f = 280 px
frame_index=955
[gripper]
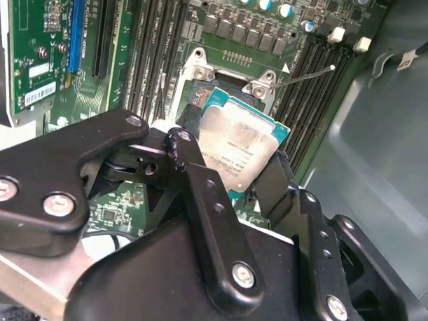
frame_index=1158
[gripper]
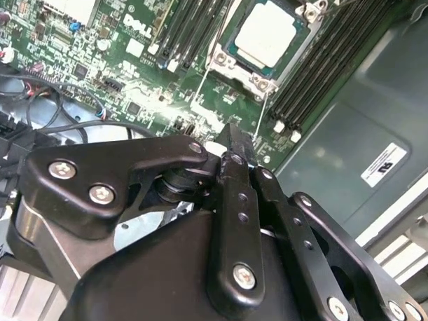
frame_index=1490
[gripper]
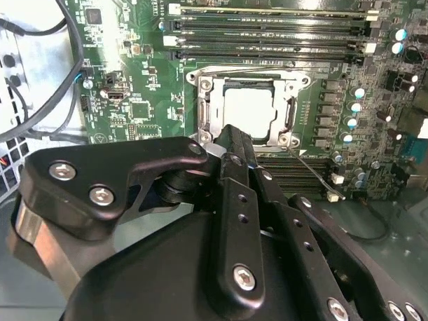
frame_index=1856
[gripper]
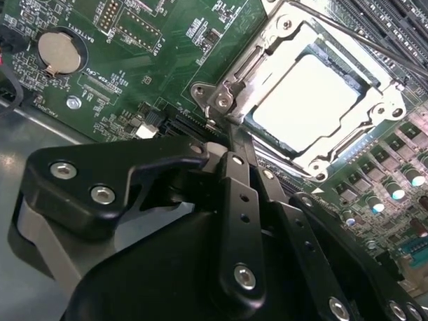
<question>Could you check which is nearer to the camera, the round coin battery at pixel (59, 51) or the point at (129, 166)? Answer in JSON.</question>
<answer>{"result": "point at (129, 166)"}</answer>
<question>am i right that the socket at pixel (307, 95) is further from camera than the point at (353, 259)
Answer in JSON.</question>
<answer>{"result": true}</answer>
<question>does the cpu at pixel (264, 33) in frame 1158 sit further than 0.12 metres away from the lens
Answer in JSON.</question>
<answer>{"result": true}</answer>
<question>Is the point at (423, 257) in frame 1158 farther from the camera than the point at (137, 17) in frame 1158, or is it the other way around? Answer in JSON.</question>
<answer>{"result": "point at (423, 257) in frame 1158"}</answer>
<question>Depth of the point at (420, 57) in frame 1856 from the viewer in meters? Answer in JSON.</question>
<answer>{"result_m": 0.136}</answer>
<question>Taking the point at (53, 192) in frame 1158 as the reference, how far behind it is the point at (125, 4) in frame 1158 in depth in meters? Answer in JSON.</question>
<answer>{"result_m": 0.172}</answer>
